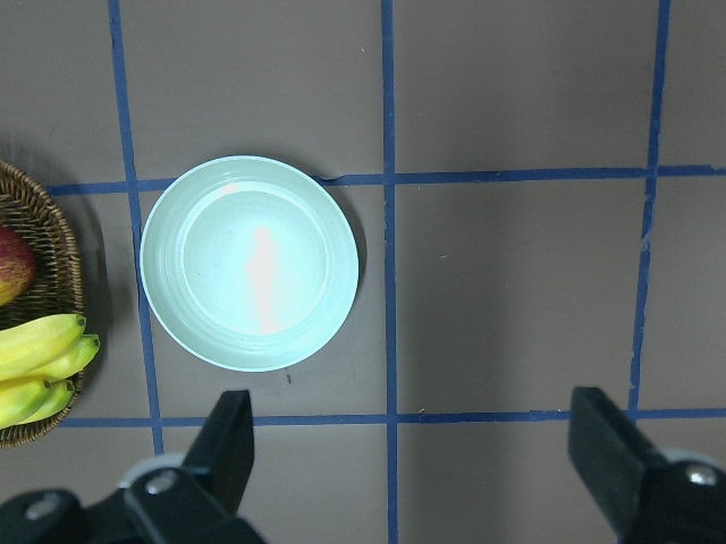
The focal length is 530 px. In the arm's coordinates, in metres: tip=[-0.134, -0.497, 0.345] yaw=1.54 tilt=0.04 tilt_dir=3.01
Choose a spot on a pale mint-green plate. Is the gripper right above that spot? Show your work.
Pale mint-green plate: at (251, 257)
Spot straight below the gripper: (391, 250)
Offset right in the picture ≈ -0.131 m
Offset up in the picture ≈ -0.004 m
Picture right, in the arm's axes = (cos(yaw), sin(yaw)) = (cos(1.54), sin(1.54)) = (0.031, 1.000)
Picture up, in the arm's axes = (-sin(yaw), cos(yaw)) = (-1.000, 0.031)
Move = offset right * picture right + offset up * picture up = -0.131 * (0.031, 1.000) + (-0.004) * (-1.000, 0.031) = (0.000, -0.131) m
Target = tip + move = (-0.134, -0.497) + (0.000, -0.131) = (-0.134, -0.628) m
Length of the move = sqrt(0.000^2 + (-0.131)^2) = 0.131 m
Lined up (within 0.02 m)? 0.131 >= 0.02, so no
